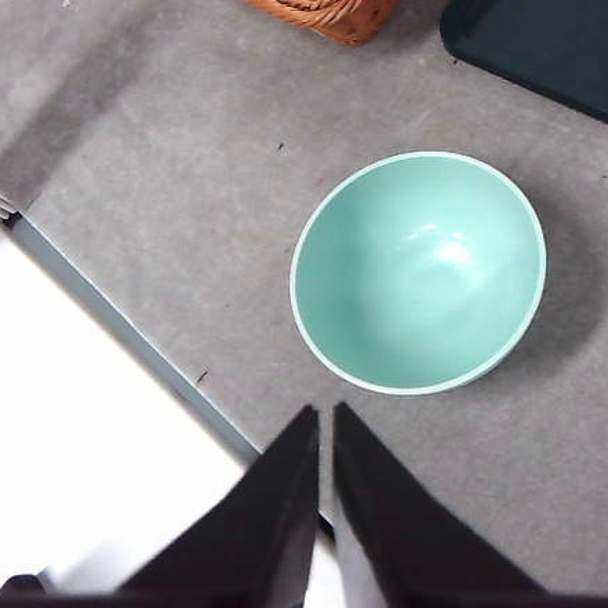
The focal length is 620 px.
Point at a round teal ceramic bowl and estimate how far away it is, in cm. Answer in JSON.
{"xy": [417, 270], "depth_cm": 33.7}
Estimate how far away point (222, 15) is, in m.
0.476
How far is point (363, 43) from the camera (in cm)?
41.5
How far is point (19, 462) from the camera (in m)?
0.397
